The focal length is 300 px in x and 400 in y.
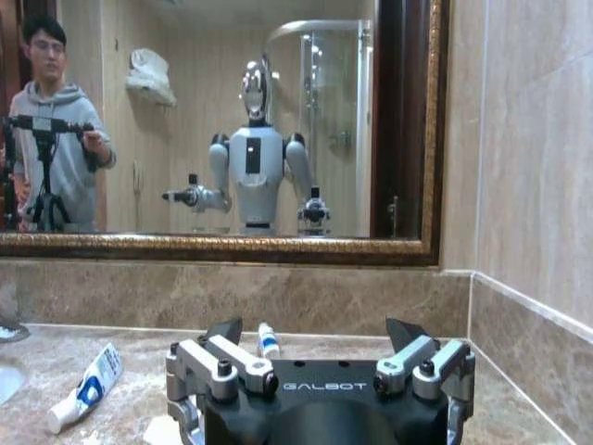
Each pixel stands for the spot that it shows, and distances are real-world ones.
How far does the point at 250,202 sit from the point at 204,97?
1.92 m

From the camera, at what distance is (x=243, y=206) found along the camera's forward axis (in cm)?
155.8

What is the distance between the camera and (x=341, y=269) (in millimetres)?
715

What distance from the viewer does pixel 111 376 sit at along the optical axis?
0.53 m

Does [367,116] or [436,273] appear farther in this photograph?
[367,116]

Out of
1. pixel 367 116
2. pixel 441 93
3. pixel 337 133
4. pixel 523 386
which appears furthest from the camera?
pixel 337 133

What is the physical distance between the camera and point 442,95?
2.220 ft

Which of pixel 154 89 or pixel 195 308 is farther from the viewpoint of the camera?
pixel 154 89

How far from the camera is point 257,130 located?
1524 mm

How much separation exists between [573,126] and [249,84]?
4.151 feet

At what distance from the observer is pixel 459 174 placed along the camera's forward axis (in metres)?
0.71

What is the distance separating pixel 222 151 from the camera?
61.93 inches

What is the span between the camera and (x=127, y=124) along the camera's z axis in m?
2.43

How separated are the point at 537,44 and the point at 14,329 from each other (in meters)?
1.16

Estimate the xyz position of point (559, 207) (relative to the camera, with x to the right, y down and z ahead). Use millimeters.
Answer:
(413, -27, 473)

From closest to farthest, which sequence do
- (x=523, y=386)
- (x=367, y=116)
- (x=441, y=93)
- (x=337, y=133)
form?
(x=523, y=386), (x=441, y=93), (x=367, y=116), (x=337, y=133)

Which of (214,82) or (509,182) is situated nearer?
(509,182)

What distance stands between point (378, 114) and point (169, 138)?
224.2cm

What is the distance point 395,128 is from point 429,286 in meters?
1.17

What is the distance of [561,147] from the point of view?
0.47m

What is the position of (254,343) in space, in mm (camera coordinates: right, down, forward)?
(-102, 193, 682)

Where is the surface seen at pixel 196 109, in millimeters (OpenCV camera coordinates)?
(-1053, -926, 3083)

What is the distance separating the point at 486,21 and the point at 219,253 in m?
0.73
